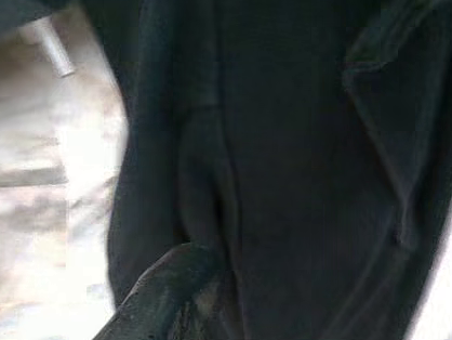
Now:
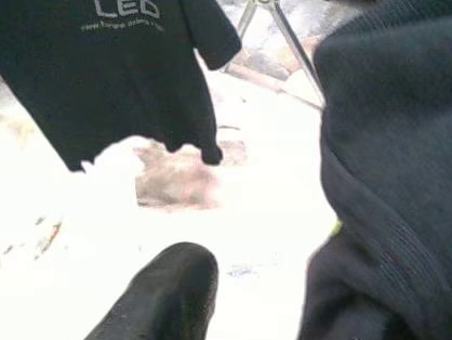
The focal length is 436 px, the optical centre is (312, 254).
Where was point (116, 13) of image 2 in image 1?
out of view
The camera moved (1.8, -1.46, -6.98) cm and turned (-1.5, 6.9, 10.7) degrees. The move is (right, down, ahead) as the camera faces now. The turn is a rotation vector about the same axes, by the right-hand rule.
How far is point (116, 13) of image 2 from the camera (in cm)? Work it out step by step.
Match in image 1: out of view, so can't triangulate
Depth by eye ≈ 64.4 cm
